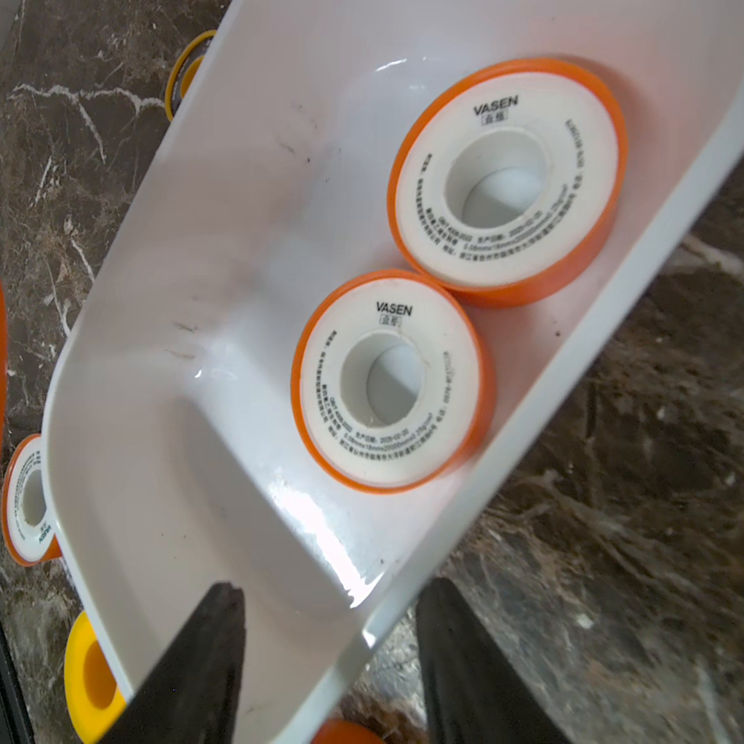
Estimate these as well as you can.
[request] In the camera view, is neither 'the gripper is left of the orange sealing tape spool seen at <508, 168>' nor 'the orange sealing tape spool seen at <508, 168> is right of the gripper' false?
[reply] yes
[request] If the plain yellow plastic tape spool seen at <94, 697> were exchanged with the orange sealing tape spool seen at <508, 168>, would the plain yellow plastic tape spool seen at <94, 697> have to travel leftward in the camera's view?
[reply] no
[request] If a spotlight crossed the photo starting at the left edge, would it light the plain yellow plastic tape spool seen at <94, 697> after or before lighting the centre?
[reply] before
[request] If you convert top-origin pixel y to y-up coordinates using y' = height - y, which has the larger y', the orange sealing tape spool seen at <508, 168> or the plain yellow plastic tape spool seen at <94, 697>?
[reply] the orange sealing tape spool
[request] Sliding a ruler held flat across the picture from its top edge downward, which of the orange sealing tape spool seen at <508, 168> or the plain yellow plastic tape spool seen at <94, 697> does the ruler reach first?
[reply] the orange sealing tape spool
